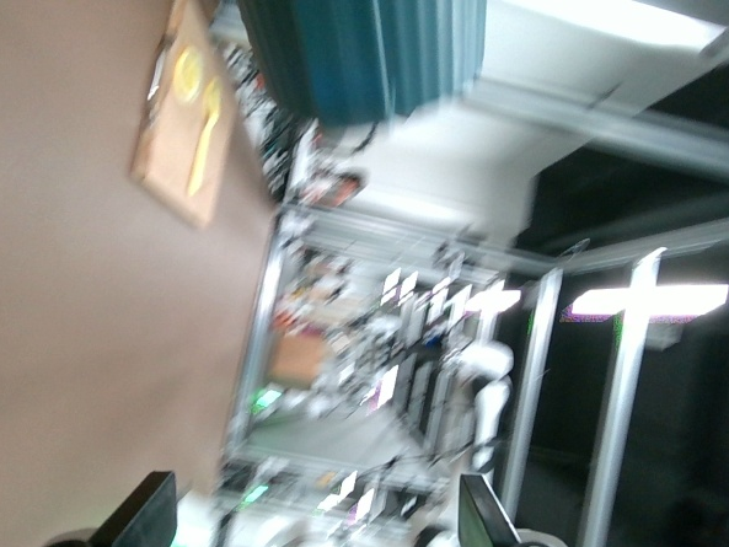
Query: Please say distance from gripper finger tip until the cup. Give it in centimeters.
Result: 13.3 centimeters
